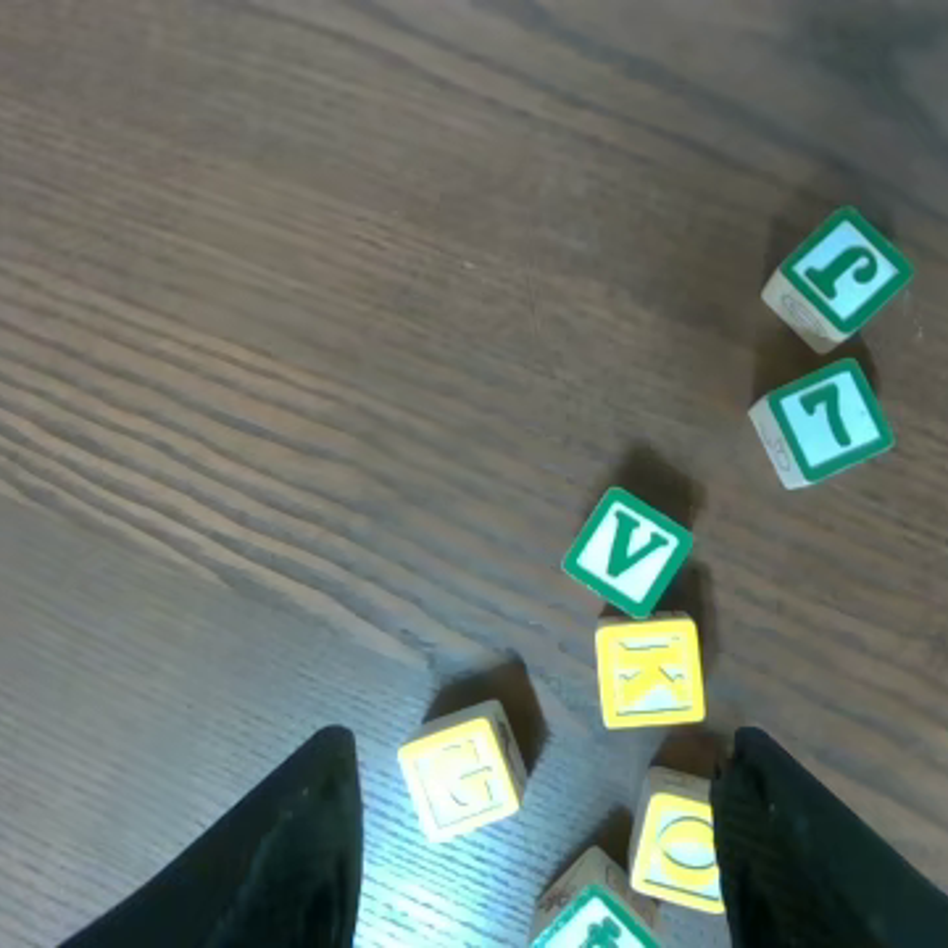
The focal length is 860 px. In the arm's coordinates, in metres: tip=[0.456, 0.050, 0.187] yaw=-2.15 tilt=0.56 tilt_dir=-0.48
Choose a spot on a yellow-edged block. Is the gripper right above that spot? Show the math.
Yellow-edged block: at (643, 649)
Spot straight below the gripper: (563, 634)
Error right in the image ≈ 0.025 m
Error up in the image ≈ -0.002 m
Image right, in the arm's axes = (cos(yaw), sin(yaw)) = (cos(-2.15), sin(-2.15)) = (-0.547, -0.837)
Image up, in the arm's axes = (-sin(yaw), cos(yaw)) = (0.837, -0.547)
Move = error right · image right + error up · image up = 0.025 · (-0.547, -0.837) + (-0.002) · (0.837, -0.547) = (-0.015, -0.020) m
Goal = tip + move = (0.456, 0.050) + (-0.015, -0.020) = (0.441, 0.030) m
Distance to move = √((-0.015)² + (-0.020)²) = 0.025 m
Lined up (within 0.02 m)? 0.025 ≥ 0.02, so no
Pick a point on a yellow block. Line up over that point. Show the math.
Yellow block: at (672, 843)
Spot straight below the gripper: (563, 634)
Error right in the image ≈ 0.033 m
Error up in the image ≈ -0.057 m
Image right, in the arm's axes = (cos(yaw), sin(yaw)) = (cos(-2.15), sin(-2.15)) = (-0.547, -0.837)
Image up, in the arm's axes = (-sin(yaw), cos(yaw)) = (0.837, -0.547)
Move = error right · image right + error up · image up = 0.033 · (-0.547, -0.837) + (-0.057) · (0.837, -0.547) = (-0.066, 0.004) m
Goal = tip + move = (0.456, 0.050) + (-0.066, 0.004) = (0.390, 0.054) m
Distance to move = √((-0.066)² + 0.004²) = 0.066 m
Lined up to begin with (within 0.02 m)? 0.066 ≥ 0.02, so no
